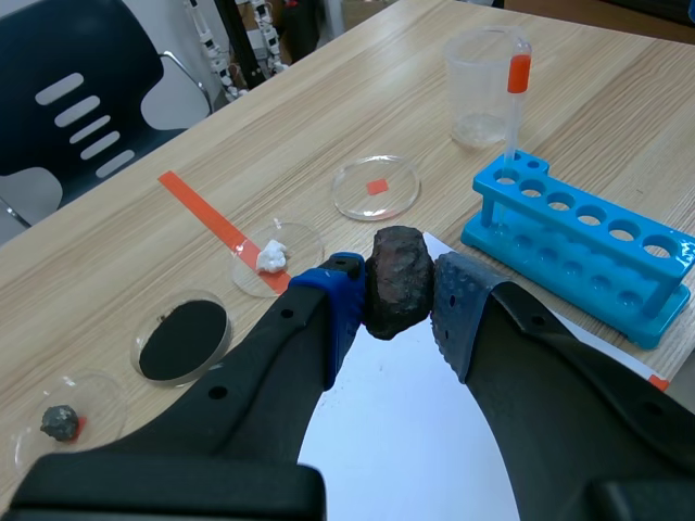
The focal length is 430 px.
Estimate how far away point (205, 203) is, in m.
0.485
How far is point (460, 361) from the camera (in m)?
0.121
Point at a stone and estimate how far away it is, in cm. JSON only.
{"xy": [399, 265], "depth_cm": 11.9}
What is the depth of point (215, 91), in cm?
198.1
